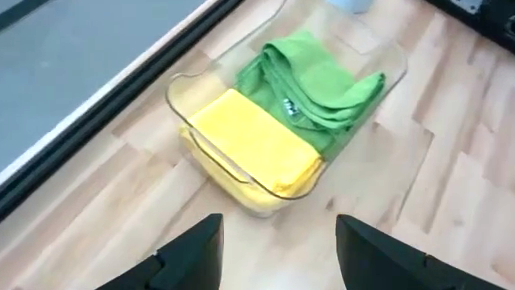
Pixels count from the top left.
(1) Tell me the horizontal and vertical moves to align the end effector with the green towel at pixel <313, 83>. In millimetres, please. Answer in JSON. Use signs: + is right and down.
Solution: {"right_mm": 67, "down_mm": -20}
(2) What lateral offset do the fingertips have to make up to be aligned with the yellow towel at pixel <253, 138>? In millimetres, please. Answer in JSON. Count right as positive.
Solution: {"right_mm": -8}
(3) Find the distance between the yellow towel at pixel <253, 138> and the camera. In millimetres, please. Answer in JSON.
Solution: {"answer_mm": 376}
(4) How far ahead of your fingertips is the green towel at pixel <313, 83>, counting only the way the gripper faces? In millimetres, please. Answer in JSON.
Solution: {"answer_mm": 319}
